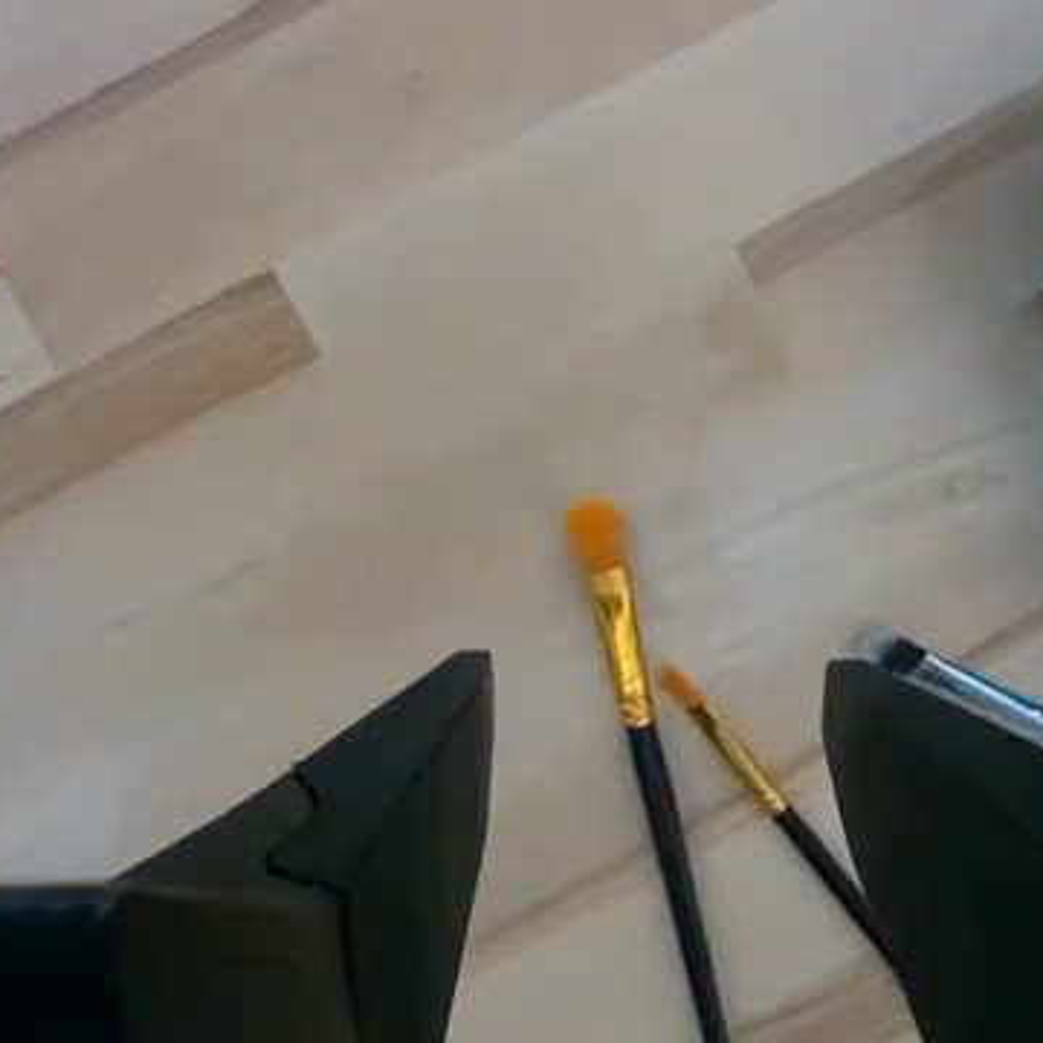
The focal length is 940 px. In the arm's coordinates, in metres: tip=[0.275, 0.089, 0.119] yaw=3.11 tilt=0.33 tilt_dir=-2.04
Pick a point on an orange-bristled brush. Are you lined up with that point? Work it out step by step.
Orange-bristled brush: at (598, 522)
Where the gripper would land: (551, 587)
Gap right in the image ≈ 0.011 m
Gap up in the image ≈ 0.015 m
Image right, in the arm's axes = (cos(yaw), sin(yaw)) = (cos(3.11), sin(3.11)) = (-1.000, 0.032)
Image up, in the arm's axes = (-sin(yaw), cos(yaw)) = (-0.032, -1.000)
Move = gap right × image right + gap up × image up = 0.011 × (-1.000, 0.032) + 0.015 × (-0.032, -1.000) = (-0.011, -0.015) m
New position = tip + move = (0.275, 0.089) + (-0.011, -0.015) = (0.264, 0.074) m
Distance to move = √((-0.011)² + (-0.015)²) = 0.019 m
Lined up (within 0.02 m)? 0.019 < 0.02, so yes
